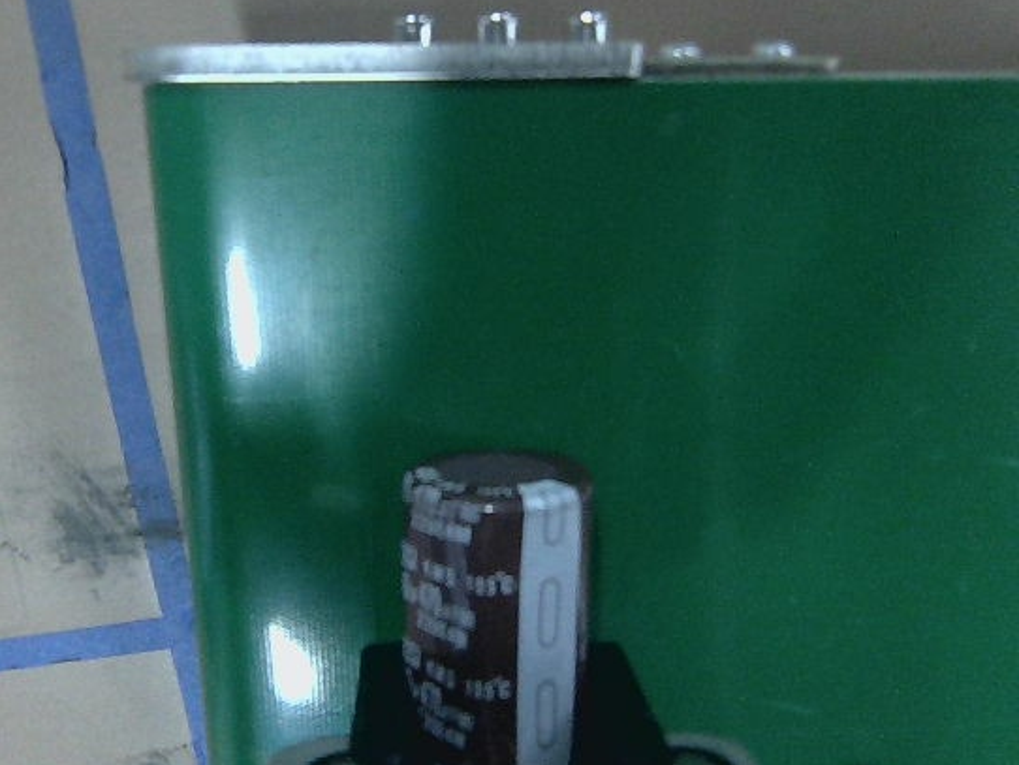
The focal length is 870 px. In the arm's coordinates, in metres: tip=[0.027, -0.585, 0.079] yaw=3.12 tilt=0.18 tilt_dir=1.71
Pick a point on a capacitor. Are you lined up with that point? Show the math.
Capacitor: pixel (493, 636)
Spot straight below the gripper: (489, 696)
Gap right in the picture: about -0.003 m
Gap up in the picture: about 0.027 m
Picture right, in the arm's axes = (cos(yaw), sin(yaw)) = (cos(3.12), sin(3.12)) = (-1.000, 0.022)
Picture up, in the arm's axes = (-sin(yaw), cos(yaw)) = (-0.022, -1.000)
Move = gap right * picture right + gap up * picture up = -0.003 * (-1.000, 0.022) + 0.027 * (-0.022, -1.000) = (0.002, -0.027) m
Target = tip + move = (0.027, -0.585) + (0.002, -0.027) = (0.029, -0.612) m
Length of the move = sqrt(0.002^2 + (-0.027)^2) = 0.027 m
Lined up (within 0.02 m)? 0.027 >= 0.02, so no
